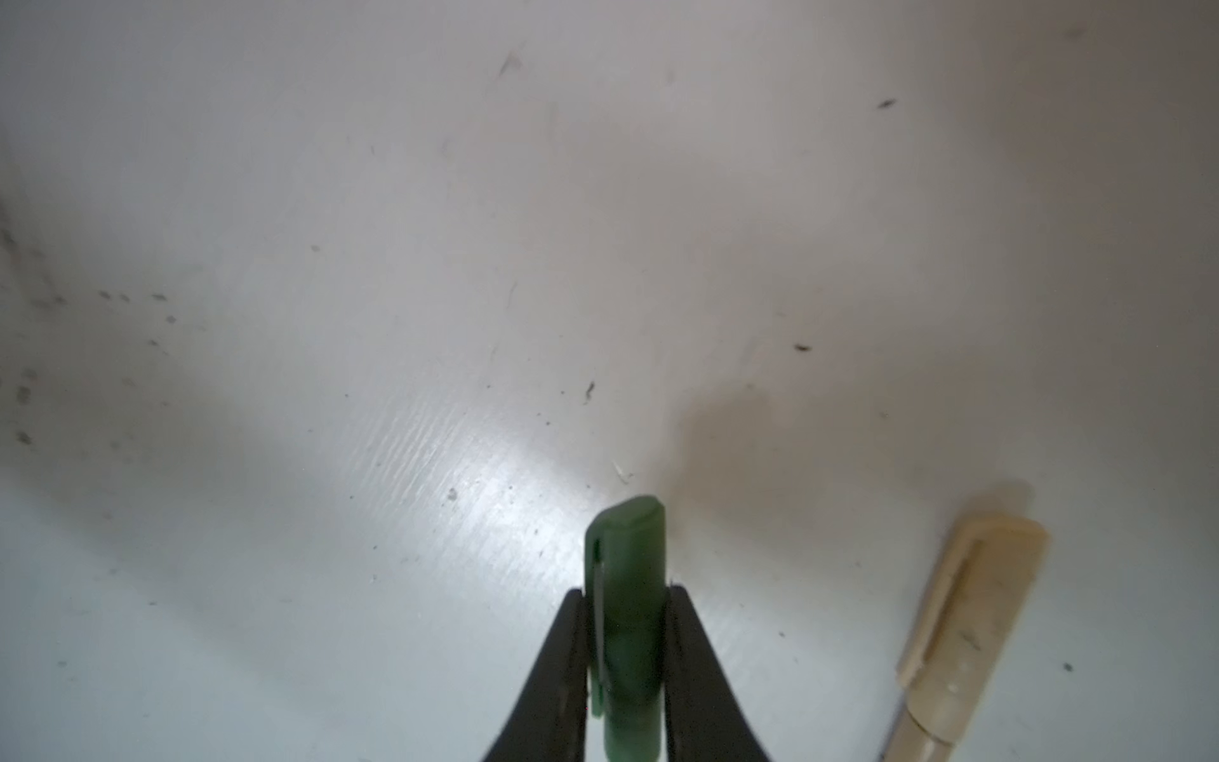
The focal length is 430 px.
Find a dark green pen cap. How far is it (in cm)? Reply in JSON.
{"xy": [626, 561], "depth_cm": 7.9}
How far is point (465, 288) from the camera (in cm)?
11.6
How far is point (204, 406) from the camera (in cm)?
12.7
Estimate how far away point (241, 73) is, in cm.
11.3
